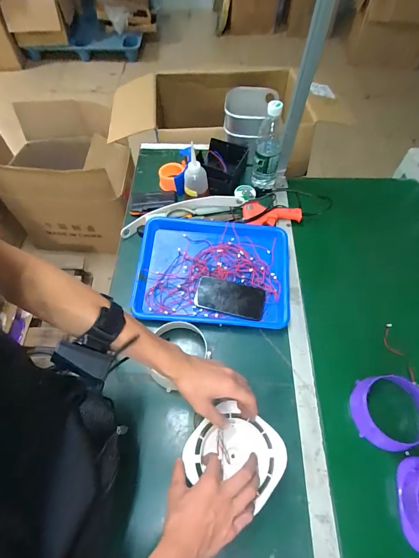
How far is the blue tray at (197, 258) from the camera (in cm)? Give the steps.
Edges: (136, 267), (289, 278)
Physical size parallel to the image plane: about 34.8 cm
Size in pixels = sqrt((289 - 136)^2 + (278 - 267)^2) = 153 px
Focal length: about 310 px
Distance = focal length * physical size / size in pixels = 310 * 34.8 / 153 = 70.5 cm
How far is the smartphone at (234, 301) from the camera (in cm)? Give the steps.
Edges: (196, 289), (264, 306)
Physical size parallel to the image plane: about 15.2 cm
Size in pixels = sqrt((264 - 196)^2 + (306 - 289)^2) = 70 px
Distance = focal length * physical size / size in pixels = 310 * 15.2 / 70 = 67.3 cm
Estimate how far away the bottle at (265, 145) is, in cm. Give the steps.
Edges: (275, 99), (261, 191)
Physical size parallel to the image plane: about 23.6 cm
Size in pixels = sqrt((275 - 261)^2 + (191 - 99)^2) = 93 px
Distance = focal length * physical size / size in pixels = 310 * 23.6 / 93 = 78.7 cm
